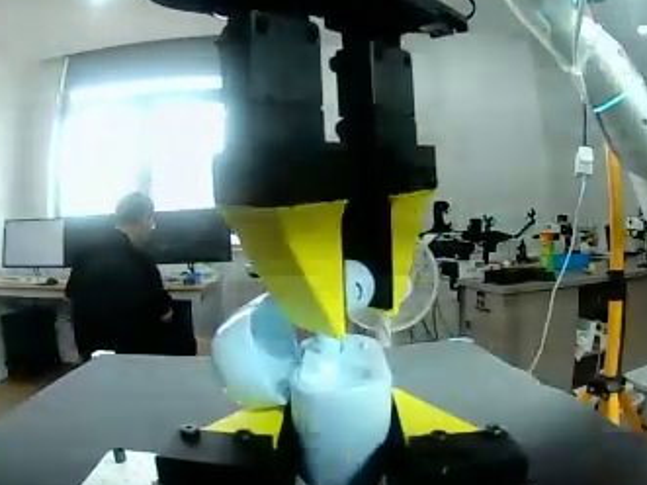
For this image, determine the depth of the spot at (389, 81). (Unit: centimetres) 10.6 centimetres
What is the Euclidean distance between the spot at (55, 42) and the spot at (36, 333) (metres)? 2.125 metres
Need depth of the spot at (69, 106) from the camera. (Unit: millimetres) 2665 millimetres
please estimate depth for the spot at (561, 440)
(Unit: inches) 11.9 inches
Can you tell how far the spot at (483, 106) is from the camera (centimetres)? 274.1 centimetres
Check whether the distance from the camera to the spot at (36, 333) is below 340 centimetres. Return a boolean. True
